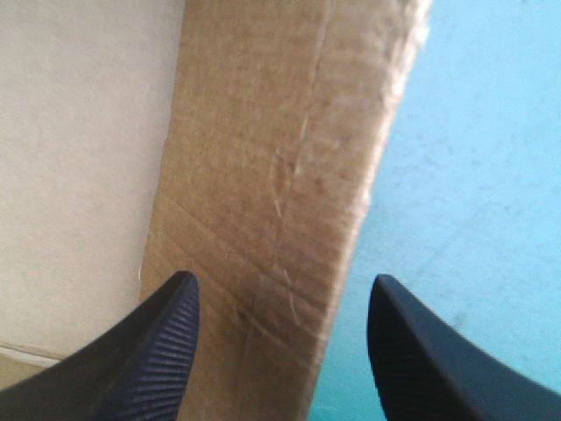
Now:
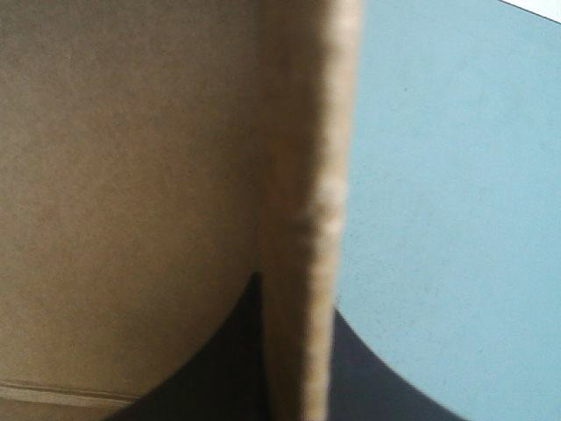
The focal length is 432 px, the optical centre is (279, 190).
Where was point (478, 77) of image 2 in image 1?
out of view
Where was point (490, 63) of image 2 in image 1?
out of view
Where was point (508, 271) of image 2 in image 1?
out of view
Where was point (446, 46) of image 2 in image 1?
out of view
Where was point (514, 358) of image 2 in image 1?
out of view
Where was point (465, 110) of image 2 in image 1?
out of view
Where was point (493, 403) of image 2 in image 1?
out of view
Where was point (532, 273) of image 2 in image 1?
out of view
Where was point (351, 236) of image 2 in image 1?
[498, 207]
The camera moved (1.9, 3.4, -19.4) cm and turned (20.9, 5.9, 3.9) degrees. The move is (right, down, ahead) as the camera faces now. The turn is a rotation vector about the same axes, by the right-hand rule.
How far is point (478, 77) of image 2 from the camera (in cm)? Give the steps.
Match in image 1: out of view, so can't triangulate
Estimated depth ~ 44.4 cm
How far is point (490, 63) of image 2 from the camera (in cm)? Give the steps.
Match in image 1: out of view, so can't triangulate
Estimated depth ~ 45.0 cm
